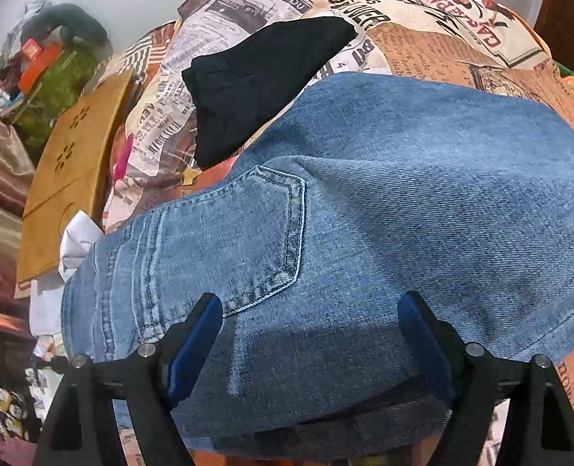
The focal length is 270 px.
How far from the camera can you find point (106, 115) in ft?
1.440

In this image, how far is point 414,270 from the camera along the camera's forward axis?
0.108 metres

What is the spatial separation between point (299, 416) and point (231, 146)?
27.6 cm

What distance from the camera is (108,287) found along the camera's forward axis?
0.185m

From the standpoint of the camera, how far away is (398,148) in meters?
0.146

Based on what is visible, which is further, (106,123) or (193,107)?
(106,123)

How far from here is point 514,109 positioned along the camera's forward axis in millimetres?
142

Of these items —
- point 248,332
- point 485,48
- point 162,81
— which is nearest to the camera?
point 248,332

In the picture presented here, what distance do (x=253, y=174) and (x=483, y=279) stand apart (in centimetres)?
16.1

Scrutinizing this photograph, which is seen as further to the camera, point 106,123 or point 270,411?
point 106,123

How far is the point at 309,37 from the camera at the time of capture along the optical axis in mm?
289

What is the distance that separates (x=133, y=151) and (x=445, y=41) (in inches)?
16.98

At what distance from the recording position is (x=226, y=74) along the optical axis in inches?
13.22

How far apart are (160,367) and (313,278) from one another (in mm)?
85

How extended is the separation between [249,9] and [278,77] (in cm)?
31.1

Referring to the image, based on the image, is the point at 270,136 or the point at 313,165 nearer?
the point at 313,165

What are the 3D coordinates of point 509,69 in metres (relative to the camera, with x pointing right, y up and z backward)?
(0.355, 0.268, -0.247)

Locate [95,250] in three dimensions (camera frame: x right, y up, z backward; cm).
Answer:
(-19.2, -1.8, -21.2)

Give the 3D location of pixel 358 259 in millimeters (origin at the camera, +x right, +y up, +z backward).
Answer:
(35, -13, -125)

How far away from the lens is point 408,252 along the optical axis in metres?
0.112

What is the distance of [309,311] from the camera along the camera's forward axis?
12.3 cm

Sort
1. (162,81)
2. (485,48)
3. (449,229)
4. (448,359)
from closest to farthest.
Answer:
(448,359), (449,229), (485,48), (162,81)

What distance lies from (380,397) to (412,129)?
157 mm
